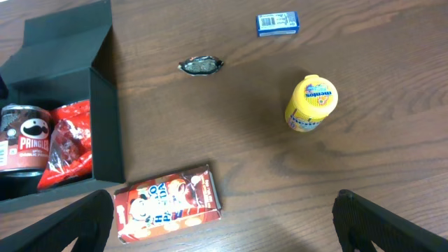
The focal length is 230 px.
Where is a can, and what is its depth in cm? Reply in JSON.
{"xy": [313, 102], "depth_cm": 29.2}
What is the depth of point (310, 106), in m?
0.29
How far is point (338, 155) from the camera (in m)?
0.36
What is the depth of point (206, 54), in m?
0.44
